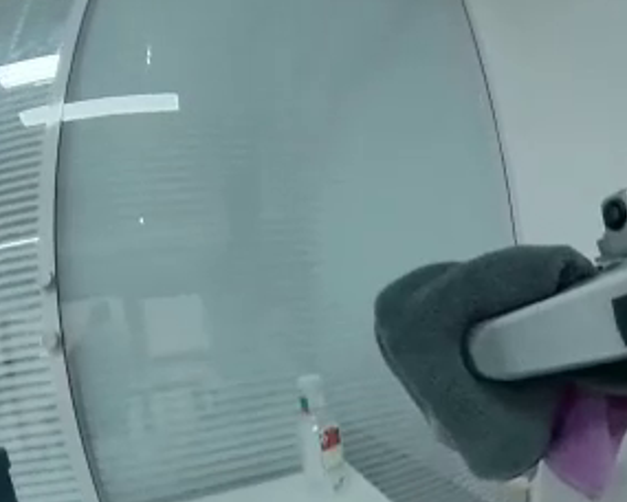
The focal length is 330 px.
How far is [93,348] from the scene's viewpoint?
1.822 ft

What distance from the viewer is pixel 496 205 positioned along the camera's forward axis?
96.8 centimetres

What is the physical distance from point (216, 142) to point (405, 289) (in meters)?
0.709

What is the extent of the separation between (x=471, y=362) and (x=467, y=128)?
43.01 inches

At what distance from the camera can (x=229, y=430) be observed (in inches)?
22.83

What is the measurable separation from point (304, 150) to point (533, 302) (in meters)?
0.744

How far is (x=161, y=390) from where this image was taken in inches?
22.35

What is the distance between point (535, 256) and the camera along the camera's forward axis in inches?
4.40

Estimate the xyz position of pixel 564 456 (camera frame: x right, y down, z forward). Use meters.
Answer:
(0.116, 0.087, 0.105)

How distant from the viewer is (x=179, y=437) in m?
0.549

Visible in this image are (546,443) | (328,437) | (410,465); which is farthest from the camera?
(410,465)

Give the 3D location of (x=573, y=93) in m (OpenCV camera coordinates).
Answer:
(0.730, -0.530, 0.837)

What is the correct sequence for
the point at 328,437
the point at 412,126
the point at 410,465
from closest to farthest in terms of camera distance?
the point at 328,437
the point at 410,465
the point at 412,126

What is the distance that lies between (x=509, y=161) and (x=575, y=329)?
109.5 cm

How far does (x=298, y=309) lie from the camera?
2.270 feet

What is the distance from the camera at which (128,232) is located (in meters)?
0.639

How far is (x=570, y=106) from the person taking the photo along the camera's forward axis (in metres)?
0.839

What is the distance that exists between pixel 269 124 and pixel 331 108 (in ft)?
0.553

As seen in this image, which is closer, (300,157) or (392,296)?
(392,296)

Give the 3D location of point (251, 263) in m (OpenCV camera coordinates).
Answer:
(-0.125, 0.022, 0.691)

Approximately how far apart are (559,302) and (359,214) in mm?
712

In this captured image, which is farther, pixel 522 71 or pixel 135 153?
pixel 522 71
